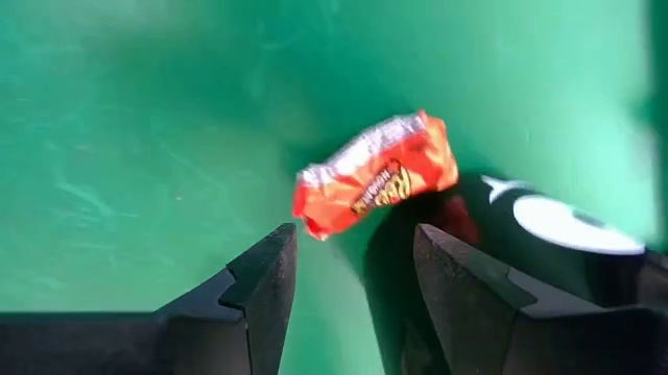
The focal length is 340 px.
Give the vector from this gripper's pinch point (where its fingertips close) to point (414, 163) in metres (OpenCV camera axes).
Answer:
(0.025, -0.029, 0.036)

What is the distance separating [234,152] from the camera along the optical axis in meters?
0.145

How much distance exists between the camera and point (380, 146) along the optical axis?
144 millimetres

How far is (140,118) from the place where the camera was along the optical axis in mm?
130

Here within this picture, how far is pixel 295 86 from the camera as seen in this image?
0.139 metres

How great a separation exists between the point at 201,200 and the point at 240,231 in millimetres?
24

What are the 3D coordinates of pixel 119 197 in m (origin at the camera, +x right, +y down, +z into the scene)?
(-0.090, 0.004, 0.142)

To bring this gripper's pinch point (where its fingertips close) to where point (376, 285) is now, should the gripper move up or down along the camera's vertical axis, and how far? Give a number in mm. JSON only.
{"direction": "down", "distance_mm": 41}

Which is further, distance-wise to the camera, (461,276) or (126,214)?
(126,214)

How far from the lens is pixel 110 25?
0.114 meters

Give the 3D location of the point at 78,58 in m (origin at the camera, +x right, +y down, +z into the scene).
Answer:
(-0.088, -0.045, 0.116)

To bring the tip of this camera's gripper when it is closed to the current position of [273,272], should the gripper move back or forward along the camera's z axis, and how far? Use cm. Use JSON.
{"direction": "back", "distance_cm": 3.3}

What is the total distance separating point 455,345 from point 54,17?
15.5 centimetres

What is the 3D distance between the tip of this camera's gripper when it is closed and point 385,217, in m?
0.074

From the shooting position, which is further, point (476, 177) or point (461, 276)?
point (476, 177)

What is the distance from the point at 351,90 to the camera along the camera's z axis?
5.69 inches

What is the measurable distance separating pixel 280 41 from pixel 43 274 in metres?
0.147

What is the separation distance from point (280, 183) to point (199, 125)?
0.043m

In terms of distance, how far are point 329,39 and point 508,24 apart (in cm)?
8.0

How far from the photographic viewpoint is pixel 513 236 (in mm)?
129

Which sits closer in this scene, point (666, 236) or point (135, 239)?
point (135, 239)

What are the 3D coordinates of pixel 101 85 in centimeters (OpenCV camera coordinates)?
(-8.4, -3.7, 12.2)

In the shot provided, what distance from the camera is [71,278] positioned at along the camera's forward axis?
155 millimetres

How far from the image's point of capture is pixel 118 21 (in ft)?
0.375

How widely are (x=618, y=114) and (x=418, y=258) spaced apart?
6.54 inches

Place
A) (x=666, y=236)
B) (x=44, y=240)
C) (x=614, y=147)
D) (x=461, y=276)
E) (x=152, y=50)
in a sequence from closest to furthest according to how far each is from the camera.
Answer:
(x=461, y=276)
(x=152, y=50)
(x=44, y=240)
(x=614, y=147)
(x=666, y=236)

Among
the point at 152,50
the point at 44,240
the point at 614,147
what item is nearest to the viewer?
the point at 152,50
